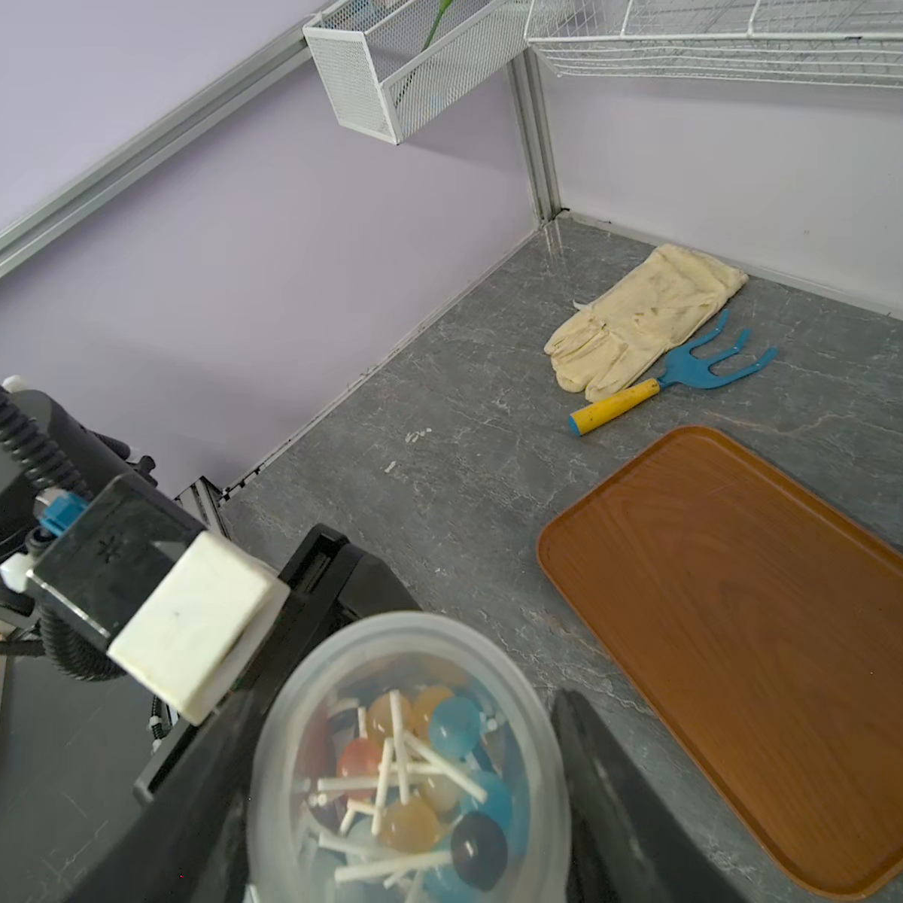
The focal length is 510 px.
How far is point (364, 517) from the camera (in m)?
0.634
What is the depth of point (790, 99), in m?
0.499
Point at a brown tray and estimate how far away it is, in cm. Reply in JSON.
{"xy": [853, 700], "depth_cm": 36.0}
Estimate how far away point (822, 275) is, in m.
0.568
